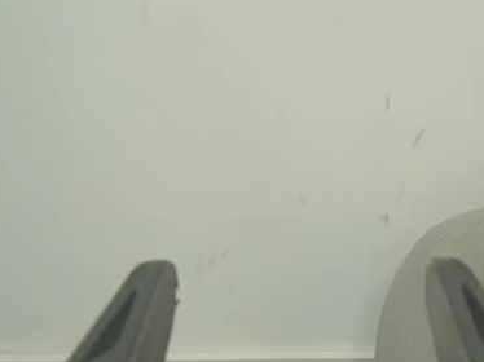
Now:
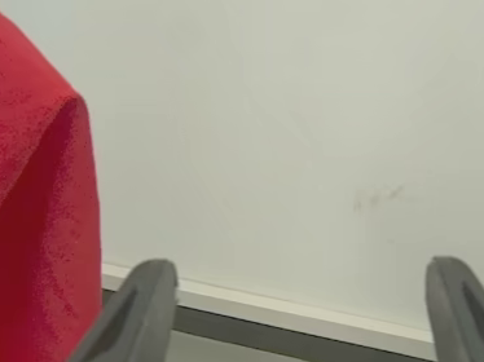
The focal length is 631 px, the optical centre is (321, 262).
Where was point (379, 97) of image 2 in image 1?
[200, 188]
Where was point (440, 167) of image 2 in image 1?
[252, 229]
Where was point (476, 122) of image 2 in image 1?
[268, 195]
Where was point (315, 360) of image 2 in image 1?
out of view
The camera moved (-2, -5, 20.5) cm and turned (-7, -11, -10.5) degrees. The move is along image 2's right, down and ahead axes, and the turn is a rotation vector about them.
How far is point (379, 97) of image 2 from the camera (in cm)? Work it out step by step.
Same point in image 1: (200, 188)
Lens distortion: small
With the camera's turn undone = (200, 188) rotated by (7, 11, 10.5) degrees = (343, 100)
Disparity in x = 343 - 379 = -36 px
Pixels from centre = 343 - 321 = 22 px
Depth = (focal length * move right - pixels from centre * move ahead) / disparity = (631 * (-2) - 22 * 20.5) / (-36) = (-1262 - 451) / (-36) = -1713 / (-36) = 47.6 cm
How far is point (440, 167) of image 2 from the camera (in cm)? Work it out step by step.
Same point in image 1: (252, 229)
Lens distortion: small
With the camera's turn undone = (252, 229) rotated by (7, 11, 10.5) degrees = (387, 150)
Disparity in x = 387 - 440 = -53 px
Pixels from centre = 387 - 321 = 66 px
Depth = (focal length * move right - pixels from centre * move ahead) / disparity = (631 * (-2) - 66 * 20.5) / (-53) = (-1262 - 1353) / (-53) = -2615 / (-53) = 49.3 cm
